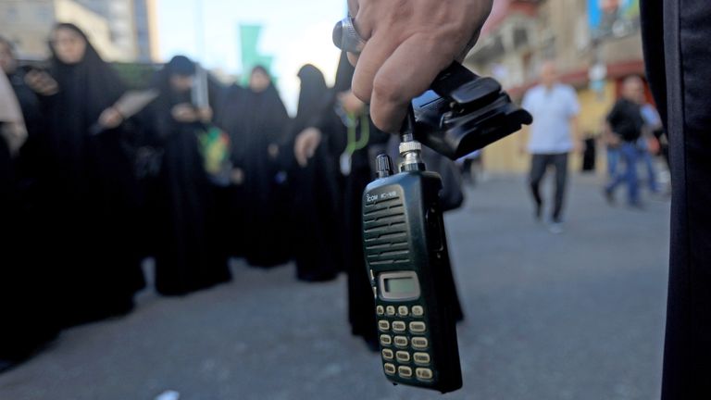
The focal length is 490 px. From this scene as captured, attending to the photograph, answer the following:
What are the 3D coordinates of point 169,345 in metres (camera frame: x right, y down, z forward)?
(-0.99, 0.78, 2.62)

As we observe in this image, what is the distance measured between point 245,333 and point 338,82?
1472mm

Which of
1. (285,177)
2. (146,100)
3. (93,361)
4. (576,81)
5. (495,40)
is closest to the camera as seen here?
(93,361)

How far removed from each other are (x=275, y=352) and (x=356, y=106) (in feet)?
4.40

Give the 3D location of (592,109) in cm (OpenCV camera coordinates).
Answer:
(869, -330, 1798)

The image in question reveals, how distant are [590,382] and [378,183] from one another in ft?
5.26

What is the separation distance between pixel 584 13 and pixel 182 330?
19.5m

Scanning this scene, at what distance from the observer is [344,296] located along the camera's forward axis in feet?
11.3

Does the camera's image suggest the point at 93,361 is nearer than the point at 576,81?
Yes

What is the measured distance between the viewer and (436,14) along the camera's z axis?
29.3 inches

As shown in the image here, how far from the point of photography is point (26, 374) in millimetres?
2357

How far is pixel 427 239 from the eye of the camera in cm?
73

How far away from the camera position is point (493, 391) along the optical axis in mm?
1891

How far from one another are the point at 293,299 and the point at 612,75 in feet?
53.8

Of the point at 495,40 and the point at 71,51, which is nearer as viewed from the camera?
the point at 71,51

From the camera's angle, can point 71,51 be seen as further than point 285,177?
No

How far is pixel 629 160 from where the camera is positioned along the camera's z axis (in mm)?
6969

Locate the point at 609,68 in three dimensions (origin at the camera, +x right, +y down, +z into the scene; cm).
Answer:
(837, -434, 1617)

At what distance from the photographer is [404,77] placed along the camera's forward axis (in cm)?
75

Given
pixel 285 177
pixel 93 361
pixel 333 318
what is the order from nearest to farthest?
pixel 93 361 → pixel 333 318 → pixel 285 177

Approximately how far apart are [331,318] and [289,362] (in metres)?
0.66

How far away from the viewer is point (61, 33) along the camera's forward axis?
3.14 metres

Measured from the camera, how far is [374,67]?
2.57 feet
